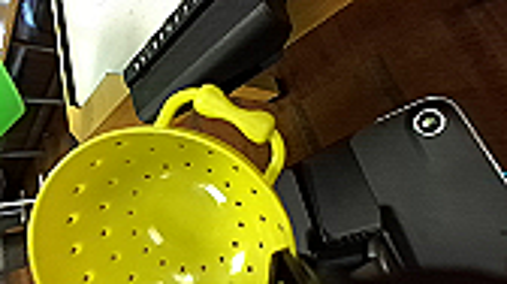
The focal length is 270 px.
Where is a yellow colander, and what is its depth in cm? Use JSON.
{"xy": [155, 216], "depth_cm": 17.9}
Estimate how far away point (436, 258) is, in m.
0.540
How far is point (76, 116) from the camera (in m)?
0.525
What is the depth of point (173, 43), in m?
0.297
